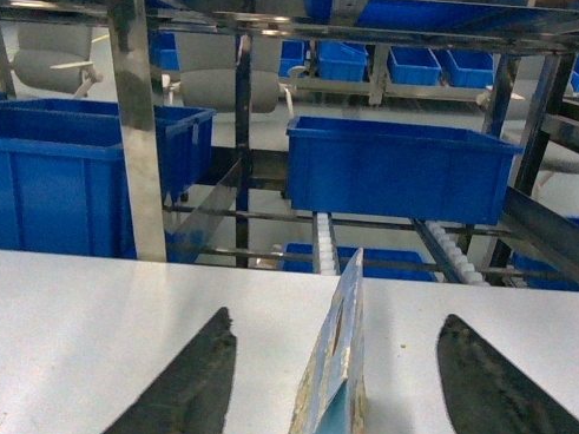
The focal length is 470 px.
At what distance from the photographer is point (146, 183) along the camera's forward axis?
1.729 ft

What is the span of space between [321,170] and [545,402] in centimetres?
89.7

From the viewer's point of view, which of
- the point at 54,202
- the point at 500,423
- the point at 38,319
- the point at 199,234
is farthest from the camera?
the point at 199,234

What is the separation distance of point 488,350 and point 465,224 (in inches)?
41.68

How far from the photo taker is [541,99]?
1084mm

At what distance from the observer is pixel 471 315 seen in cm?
51.3

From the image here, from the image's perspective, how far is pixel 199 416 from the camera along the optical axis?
76 mm

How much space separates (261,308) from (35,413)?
22.5cm

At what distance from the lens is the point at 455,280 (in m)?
0.749

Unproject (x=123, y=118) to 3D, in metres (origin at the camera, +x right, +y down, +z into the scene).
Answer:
(-0.174, -0.104, 0.494)

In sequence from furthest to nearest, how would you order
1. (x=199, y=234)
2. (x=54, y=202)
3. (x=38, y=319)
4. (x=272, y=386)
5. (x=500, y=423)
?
1. (x=199, y=234)
2. (x=54, y=202)
3. (x=38, y=319)
4. (x=272, y=386)
5. (x=500, y=423)

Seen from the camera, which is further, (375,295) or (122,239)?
(122,239)

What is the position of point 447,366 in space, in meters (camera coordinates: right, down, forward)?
(0.031, 0.030, 0.093)

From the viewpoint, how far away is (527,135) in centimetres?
110.5

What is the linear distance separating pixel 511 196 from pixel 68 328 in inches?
37.38

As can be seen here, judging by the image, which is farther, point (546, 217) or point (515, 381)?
point (546, 217)

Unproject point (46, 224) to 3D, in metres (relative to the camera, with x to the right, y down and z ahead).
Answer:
(-0.329, 0.011, 0.639)

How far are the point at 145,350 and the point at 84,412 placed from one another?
78 millimetres

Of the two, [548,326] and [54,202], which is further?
[54,202]

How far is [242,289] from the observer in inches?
21.07

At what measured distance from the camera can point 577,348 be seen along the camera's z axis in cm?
48.1

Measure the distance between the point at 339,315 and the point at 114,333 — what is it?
0.882ft

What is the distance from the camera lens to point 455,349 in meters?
0.088
